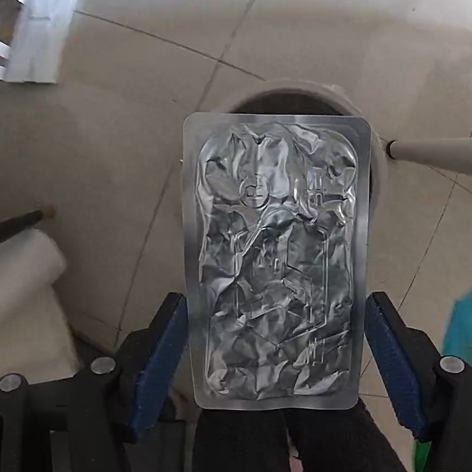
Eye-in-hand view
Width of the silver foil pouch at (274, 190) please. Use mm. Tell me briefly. Somewhere near 59 mm.
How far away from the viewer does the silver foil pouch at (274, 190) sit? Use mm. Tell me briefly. Maybe 106 mm.
